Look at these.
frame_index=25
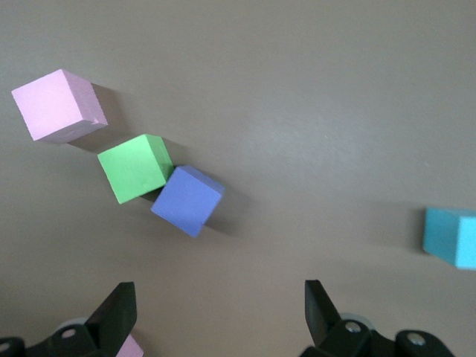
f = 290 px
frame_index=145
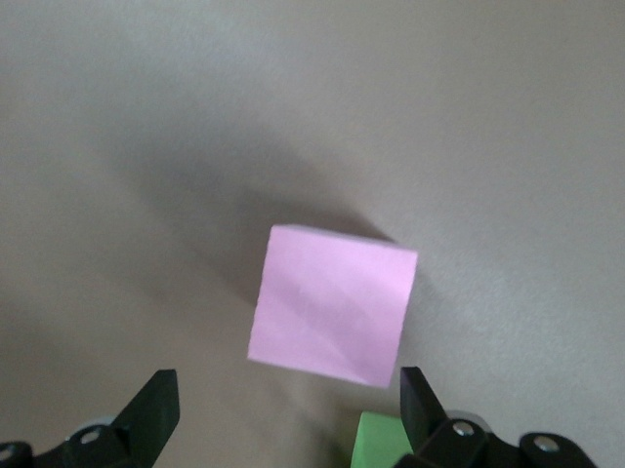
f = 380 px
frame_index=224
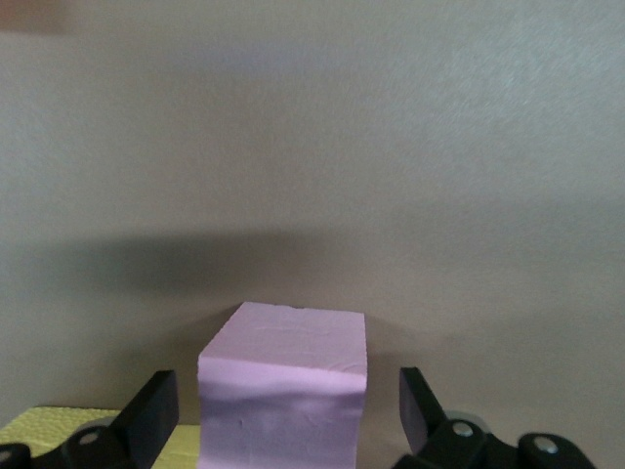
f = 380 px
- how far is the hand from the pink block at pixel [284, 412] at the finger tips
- 2.7 cm
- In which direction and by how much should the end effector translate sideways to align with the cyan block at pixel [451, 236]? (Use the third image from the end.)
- Right: 26.0 cm
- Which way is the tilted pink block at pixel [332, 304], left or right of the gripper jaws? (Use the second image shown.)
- Right
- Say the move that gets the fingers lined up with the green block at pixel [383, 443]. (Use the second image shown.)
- Right: 4.5 cm and down: 4.8 cm
